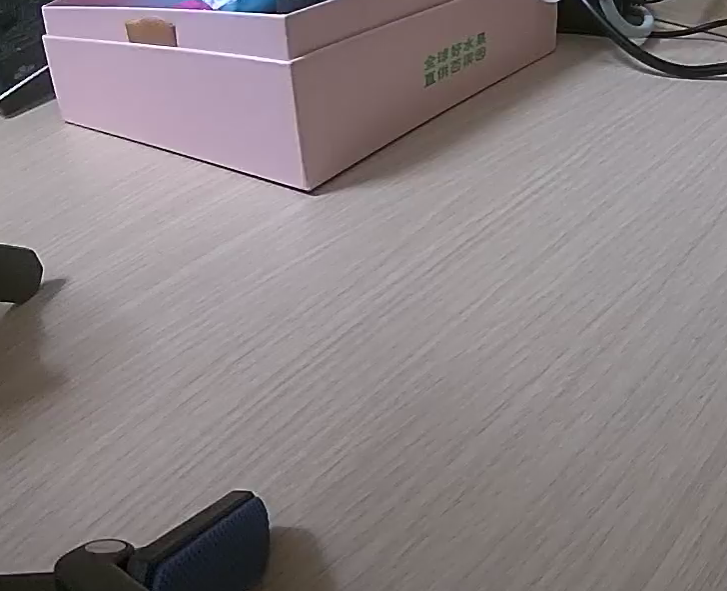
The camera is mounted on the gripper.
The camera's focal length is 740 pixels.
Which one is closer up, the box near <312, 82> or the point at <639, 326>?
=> The point at <639, 326>.
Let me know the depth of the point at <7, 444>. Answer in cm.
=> Roughly 18.9 cm.
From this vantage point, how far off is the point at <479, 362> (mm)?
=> Roughly 194 mm.
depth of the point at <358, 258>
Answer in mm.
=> Roughly 240 mm.
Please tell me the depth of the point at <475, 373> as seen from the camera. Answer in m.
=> Roughly 0.190 m.
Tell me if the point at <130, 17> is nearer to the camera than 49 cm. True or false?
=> True.
